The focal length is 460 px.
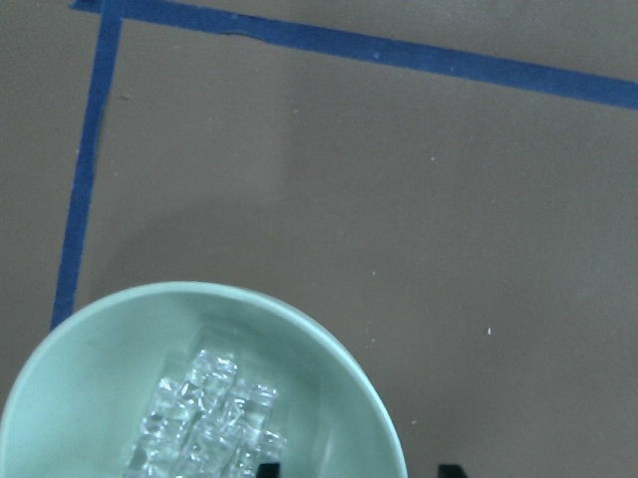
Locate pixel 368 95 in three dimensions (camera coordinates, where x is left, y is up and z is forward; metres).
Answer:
(-0.019, 0.057, 0.185)

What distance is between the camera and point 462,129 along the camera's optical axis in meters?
0.181

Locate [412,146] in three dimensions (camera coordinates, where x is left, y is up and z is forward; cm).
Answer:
(-3.7, 3.6, 18.4)

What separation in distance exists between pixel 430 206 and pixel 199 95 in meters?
0.106

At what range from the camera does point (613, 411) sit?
0.600 ft

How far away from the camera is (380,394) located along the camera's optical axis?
0.634 feet

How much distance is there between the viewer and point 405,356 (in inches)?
7.51

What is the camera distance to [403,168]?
0.608 ft

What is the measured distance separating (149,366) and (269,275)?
0.062 metres

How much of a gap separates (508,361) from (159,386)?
143mm

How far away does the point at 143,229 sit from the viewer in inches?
7.90

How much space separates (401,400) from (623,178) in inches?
4.86

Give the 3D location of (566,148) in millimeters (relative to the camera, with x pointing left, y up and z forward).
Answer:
(-95, 34, 177)

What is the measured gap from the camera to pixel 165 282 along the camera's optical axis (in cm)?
18.7

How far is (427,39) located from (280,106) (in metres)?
0.063

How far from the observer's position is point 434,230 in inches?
7.31

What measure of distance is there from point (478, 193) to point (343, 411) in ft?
0.342

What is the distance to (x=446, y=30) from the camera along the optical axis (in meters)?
0.179
